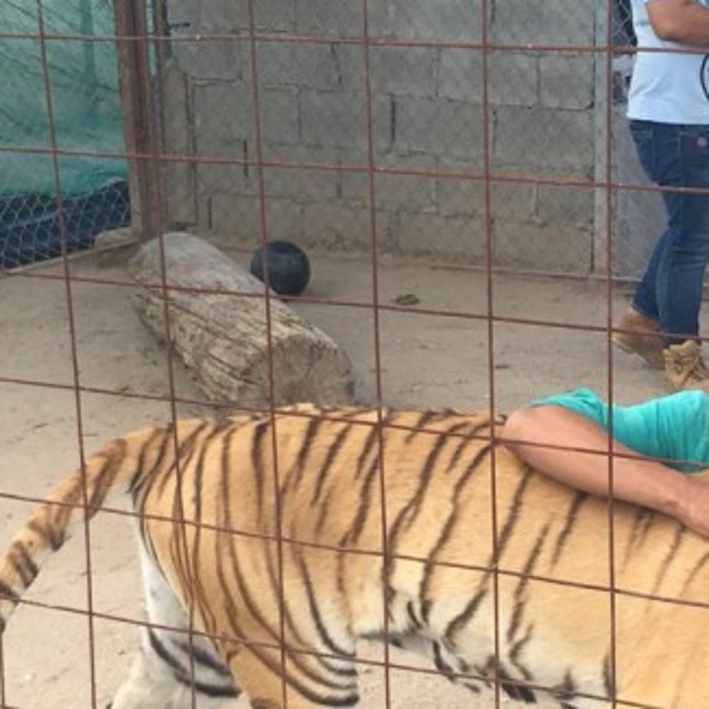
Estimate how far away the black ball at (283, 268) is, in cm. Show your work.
Endpoints: (249, 268), (311, 268)
Physical size ≈ 24.1 cm
Apparent size = 311 - 249 = 62 px
Focal length ≈ 1910 px
Depth = focal length × physical size / apparent size = 1910 × 24.1 / 62 = 742.4 cm
